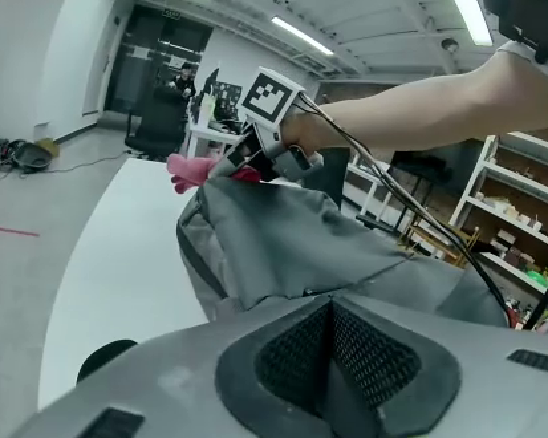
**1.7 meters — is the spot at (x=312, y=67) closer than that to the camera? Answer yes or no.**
no

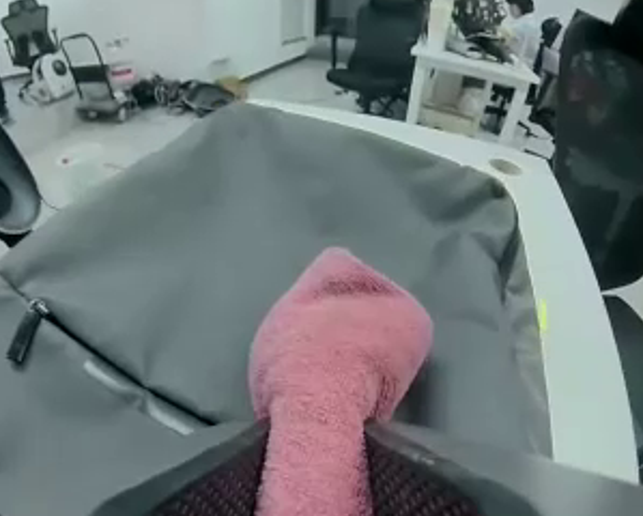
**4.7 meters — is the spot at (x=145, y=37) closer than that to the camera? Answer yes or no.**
yes

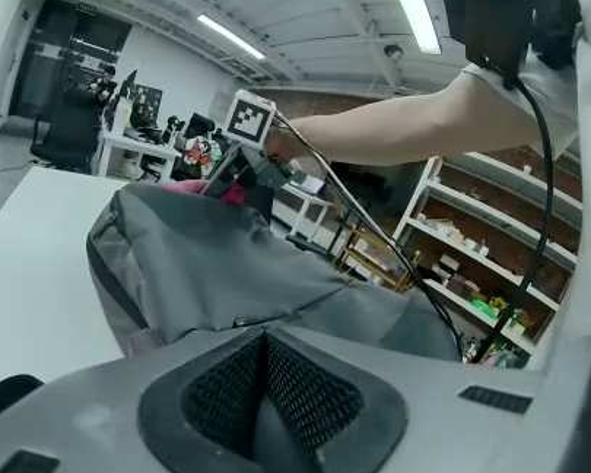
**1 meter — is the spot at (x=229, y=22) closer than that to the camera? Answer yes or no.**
no

